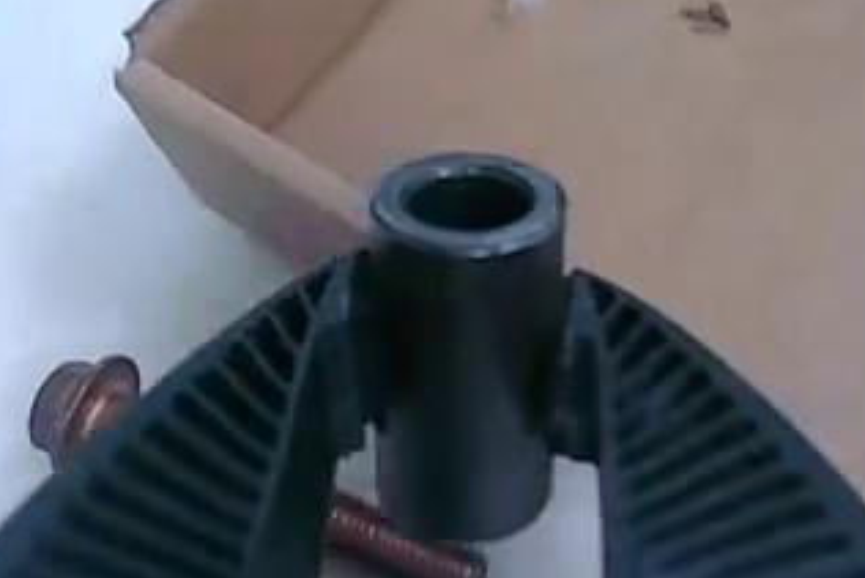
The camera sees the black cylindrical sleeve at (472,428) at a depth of 5 inches.
